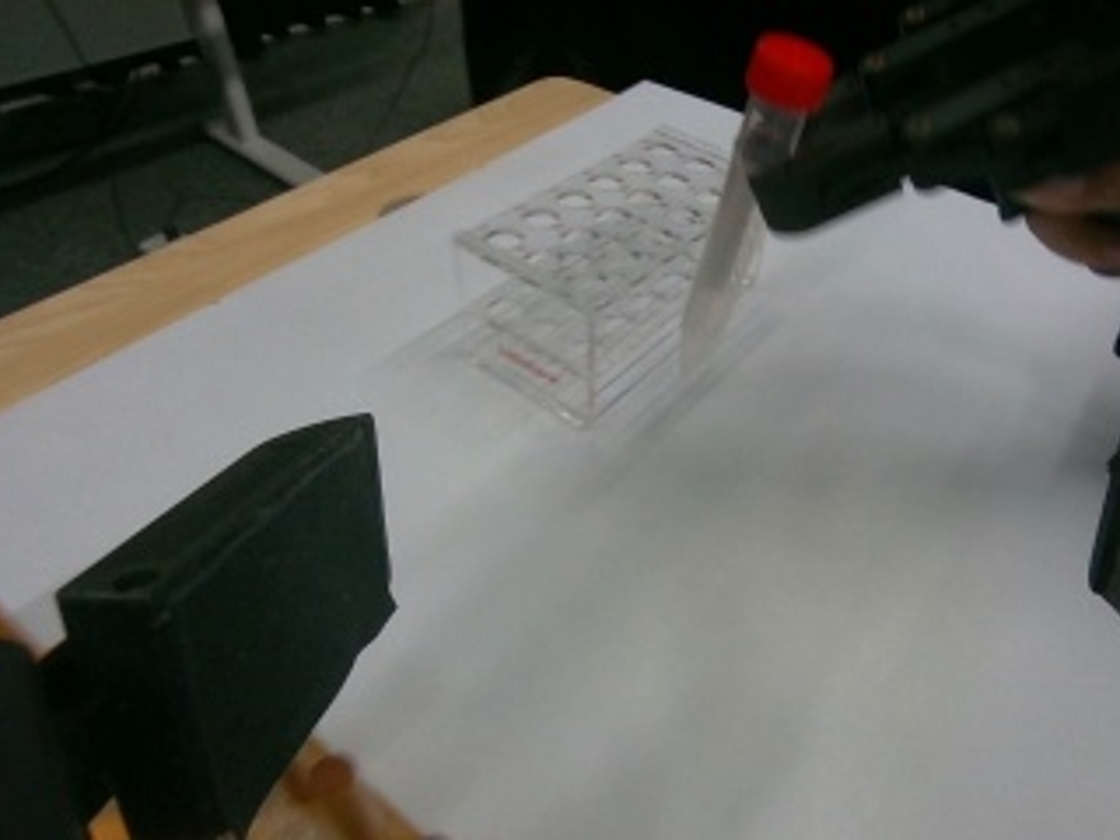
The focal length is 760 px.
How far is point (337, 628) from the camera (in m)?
0.08
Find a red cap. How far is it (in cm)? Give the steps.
Position in the image: (789, 75)
Edge pixels: (752, 53), (824, 89)
Apparent size = √((824 − 752)² + (89 − 53)²) = 80 px
Real size ≈ 2.1 cm
Depth = focal length × real size / apparent size = 760 × 2.1 / 80 = 19.9 cm
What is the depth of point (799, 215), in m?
0.22
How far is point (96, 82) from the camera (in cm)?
178.9
